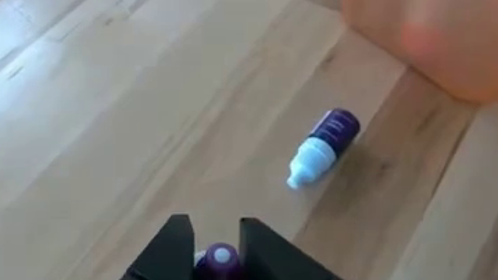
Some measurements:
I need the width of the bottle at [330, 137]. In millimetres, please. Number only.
18
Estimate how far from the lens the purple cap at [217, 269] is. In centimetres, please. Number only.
9.4
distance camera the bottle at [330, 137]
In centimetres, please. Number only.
22.2
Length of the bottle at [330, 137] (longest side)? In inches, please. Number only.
2.0
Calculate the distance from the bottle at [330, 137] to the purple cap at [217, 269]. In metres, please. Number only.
0.149
